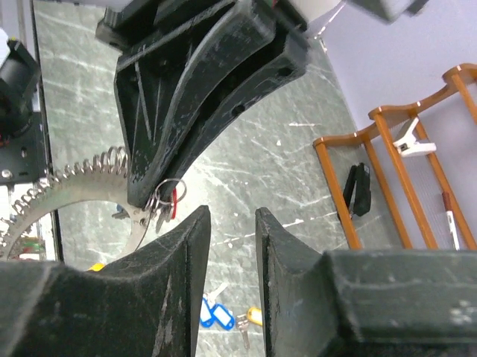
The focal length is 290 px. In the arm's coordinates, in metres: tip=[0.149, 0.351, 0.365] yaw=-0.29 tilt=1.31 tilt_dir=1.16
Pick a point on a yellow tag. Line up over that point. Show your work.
Yellow tag: pixel (254, 315)
Where the gripper would land: (144, 270)
Error right in the image ~ 0.189 m
Error up in the image ~ -0.066 m
Image right, in the arm's axes = (cos(yaw), sin(yaw)) = (cos(-0.29), sin(-0.29)) = (0.958, -0.286)
Image up, in the arm's axes = (-sin(yaw), cos(yaw)) = (0.286, 0.958)
Move = error right * image right + error up * image up = 0.189 * (0.958, -0.286) + (-0.066) * (0.286, 0.958) = (0.162, -0.117) m
New position = tip + move = (0.149, 0.351) + (0.162, -0.117) = (0.311, 0.234) m
Distance to move = sqrt(0.162**2 + (-0.117)**2) = 0.200 m
Lined up to begin with (within 0.02 m)? 0.200 >= 0.02, so no
